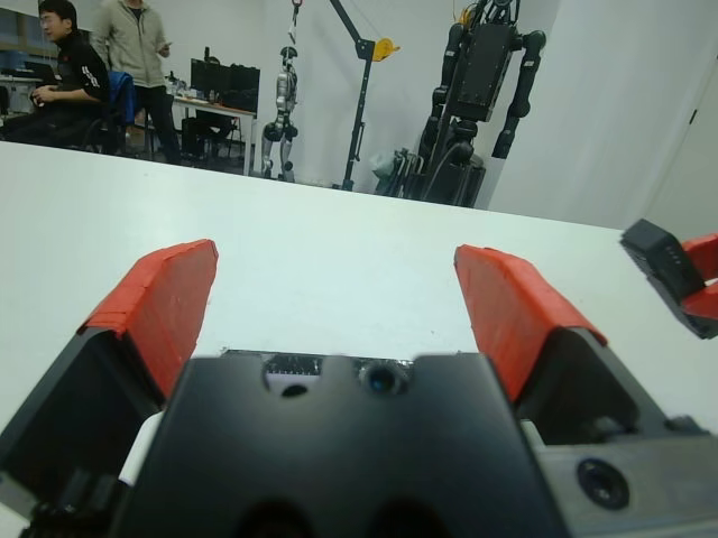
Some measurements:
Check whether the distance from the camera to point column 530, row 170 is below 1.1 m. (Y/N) N.
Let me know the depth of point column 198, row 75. 2.84 m.
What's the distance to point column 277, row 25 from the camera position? 2.59 m.
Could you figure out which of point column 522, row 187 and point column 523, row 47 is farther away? Point column 522, row 187.
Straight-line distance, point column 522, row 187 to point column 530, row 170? 0.14 m.
